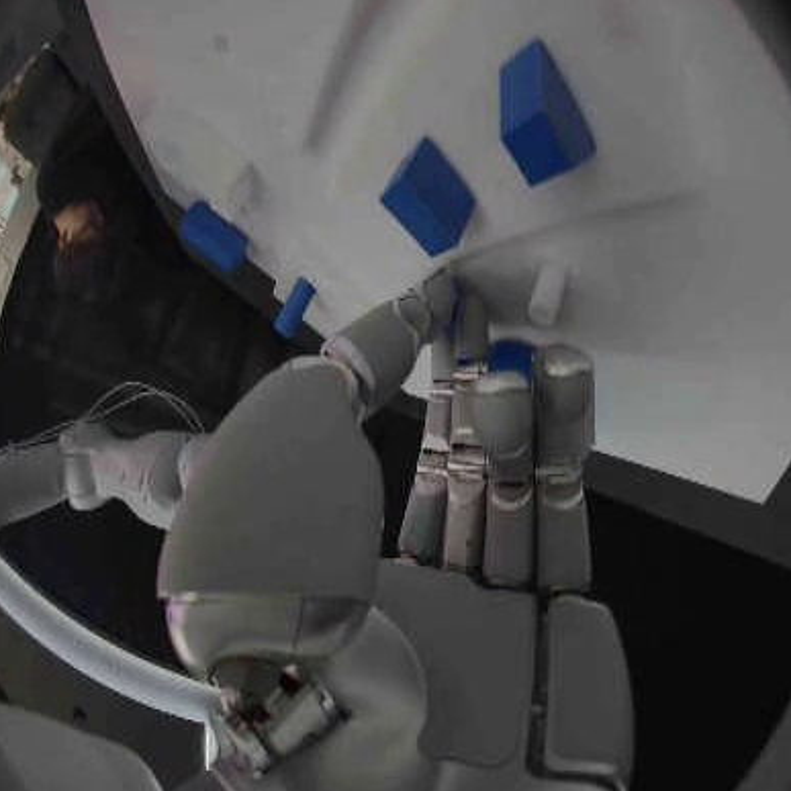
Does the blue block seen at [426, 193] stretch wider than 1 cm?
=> Yes
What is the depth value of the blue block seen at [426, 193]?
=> 6.0 cm
